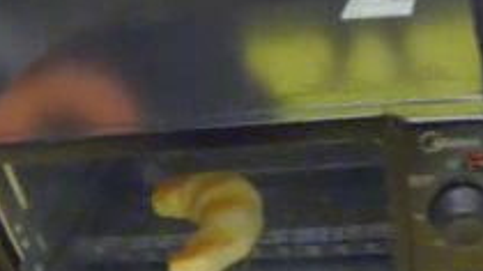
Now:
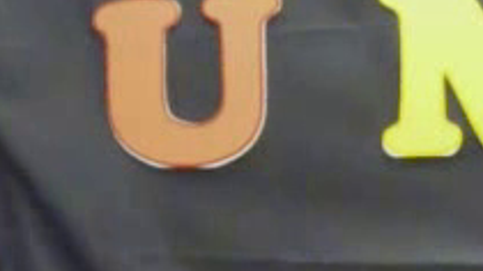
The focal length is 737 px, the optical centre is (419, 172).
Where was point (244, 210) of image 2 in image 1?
out of view
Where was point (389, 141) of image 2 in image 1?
out of view
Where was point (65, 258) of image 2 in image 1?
out of view
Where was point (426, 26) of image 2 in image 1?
out of view
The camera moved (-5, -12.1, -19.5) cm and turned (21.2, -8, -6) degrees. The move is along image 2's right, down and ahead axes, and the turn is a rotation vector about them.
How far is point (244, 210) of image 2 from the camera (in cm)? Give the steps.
In image 1: out of view, so can't triangulate
Depth ≈ 109.5 cm
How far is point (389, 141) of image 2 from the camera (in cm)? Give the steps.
In image 1: out of view, so can't triangulate
Depth ≈ 106.7 cm
